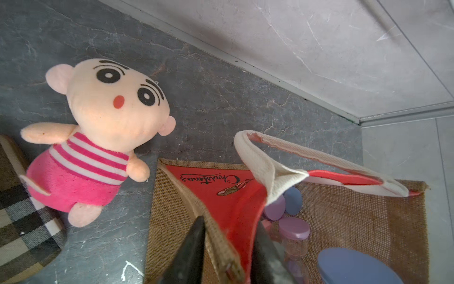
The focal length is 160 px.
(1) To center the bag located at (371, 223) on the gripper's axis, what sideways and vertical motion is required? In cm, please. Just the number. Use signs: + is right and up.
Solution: (17.8, -8.9)
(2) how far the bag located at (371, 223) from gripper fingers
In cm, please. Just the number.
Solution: 20.9
